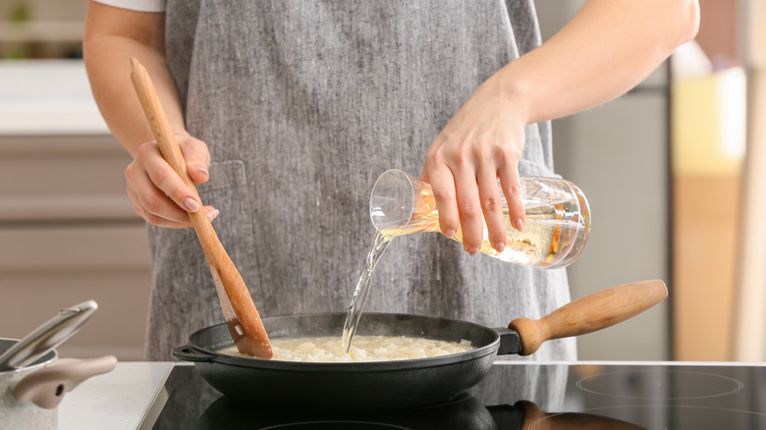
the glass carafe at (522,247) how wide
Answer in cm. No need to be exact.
Approximately 8 cm

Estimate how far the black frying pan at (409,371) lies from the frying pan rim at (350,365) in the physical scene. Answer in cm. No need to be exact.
Approximately 5 cm

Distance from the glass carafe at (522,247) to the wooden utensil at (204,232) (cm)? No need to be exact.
Approximately 31 cm

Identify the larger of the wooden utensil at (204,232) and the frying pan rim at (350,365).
The wooden utensil

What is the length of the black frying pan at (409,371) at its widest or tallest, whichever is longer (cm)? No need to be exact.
Approximately 42 cm

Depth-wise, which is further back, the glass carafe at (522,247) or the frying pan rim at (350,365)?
The glass carafe

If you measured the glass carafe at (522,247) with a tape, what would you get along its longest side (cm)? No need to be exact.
Approximately 22 cm

